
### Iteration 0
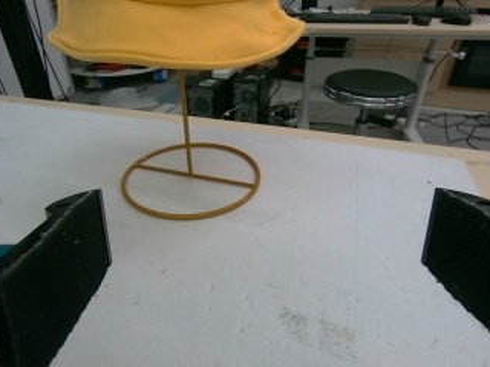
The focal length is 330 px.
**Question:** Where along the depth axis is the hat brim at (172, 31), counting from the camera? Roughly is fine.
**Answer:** About 0.22 meters

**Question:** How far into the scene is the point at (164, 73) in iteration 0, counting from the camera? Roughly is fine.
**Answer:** About 2.89 meters


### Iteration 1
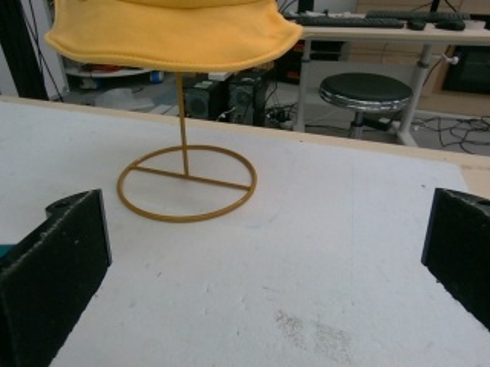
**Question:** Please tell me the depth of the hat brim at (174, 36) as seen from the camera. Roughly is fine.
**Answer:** About 0.22 meters

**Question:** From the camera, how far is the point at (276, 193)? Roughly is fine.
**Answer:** About 0.36 meters

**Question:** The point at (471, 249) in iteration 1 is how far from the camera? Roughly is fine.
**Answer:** About 0.08 meters

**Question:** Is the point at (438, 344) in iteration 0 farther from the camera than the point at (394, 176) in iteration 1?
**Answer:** No

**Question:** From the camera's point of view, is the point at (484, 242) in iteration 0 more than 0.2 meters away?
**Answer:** No

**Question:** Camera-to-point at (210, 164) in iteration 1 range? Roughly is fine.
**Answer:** About 0.41 meters

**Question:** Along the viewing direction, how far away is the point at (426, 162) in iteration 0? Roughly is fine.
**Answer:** About 0.42 meters

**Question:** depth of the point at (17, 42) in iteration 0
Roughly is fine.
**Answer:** About 1.13 meters

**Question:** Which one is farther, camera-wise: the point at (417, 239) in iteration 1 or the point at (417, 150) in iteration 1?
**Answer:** The point at (417, 150) in iteration 1

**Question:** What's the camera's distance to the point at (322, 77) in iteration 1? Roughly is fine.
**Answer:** About 1.80 meters

